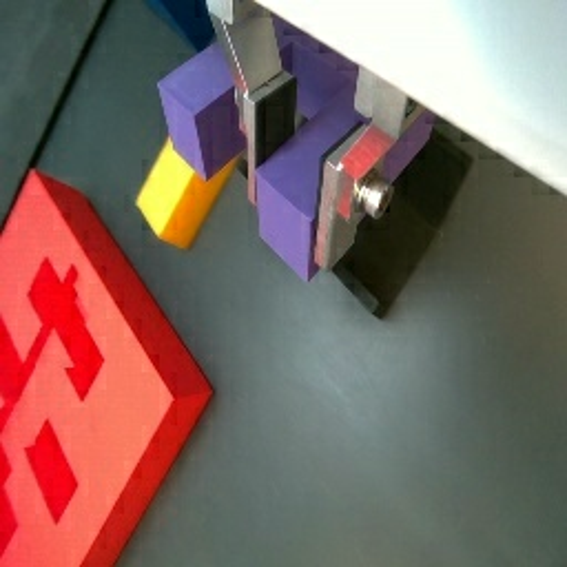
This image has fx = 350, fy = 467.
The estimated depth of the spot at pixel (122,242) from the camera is 343 millimetres.
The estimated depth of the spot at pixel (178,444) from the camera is 282 millimetres.
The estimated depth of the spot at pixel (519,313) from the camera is 210 millimetres.
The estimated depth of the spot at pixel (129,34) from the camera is 370 millimetres.
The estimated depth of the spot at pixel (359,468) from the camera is 236 millimetres.
